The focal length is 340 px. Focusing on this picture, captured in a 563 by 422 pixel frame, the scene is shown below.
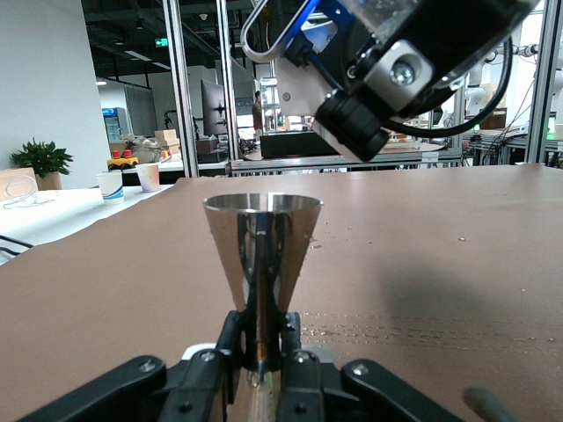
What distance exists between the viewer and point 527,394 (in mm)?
217

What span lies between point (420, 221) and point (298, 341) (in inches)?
20.08

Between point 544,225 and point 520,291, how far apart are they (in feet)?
0.85

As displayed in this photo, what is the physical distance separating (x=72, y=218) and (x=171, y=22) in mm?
699

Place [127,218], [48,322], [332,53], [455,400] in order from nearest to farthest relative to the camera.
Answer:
[455,400]
[332,53]
[48,322]
[127,218]

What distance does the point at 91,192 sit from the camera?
1136 millimetres

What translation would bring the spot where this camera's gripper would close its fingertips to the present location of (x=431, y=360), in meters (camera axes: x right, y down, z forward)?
(0.120, 0.047, 0.088)

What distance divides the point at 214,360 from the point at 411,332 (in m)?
0.22

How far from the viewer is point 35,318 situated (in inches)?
13.62

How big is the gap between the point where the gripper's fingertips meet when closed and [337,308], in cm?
18.2

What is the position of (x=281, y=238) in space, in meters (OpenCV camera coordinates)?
(-0.001, 0.008, 0.116)

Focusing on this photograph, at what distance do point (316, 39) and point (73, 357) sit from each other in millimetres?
319

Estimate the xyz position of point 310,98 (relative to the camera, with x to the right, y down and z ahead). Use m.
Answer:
(0.020, -0.091, 0.266)

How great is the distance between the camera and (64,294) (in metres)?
0.40

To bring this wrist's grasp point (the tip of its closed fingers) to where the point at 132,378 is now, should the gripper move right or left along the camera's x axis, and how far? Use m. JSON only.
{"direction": "left", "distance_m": 0.037}

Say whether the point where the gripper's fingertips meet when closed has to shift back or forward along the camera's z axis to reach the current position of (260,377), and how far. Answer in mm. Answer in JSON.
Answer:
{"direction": "back", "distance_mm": 30}

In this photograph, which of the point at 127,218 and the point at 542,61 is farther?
the point at 542,61

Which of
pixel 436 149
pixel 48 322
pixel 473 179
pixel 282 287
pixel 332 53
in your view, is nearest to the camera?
pixel 282 287

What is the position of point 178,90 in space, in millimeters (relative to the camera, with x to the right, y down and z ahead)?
(-354, -417, 1135)

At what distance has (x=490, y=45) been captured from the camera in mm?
179

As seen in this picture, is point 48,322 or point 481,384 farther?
point 48,322

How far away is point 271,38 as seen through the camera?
257 millimetres

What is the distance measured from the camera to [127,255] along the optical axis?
0.51 m

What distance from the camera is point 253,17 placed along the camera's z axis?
26.4 centimetres

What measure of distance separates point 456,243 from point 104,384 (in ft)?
1.57

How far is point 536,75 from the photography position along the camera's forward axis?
3.515 ft

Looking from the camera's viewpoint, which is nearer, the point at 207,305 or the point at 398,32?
the point at 398,32
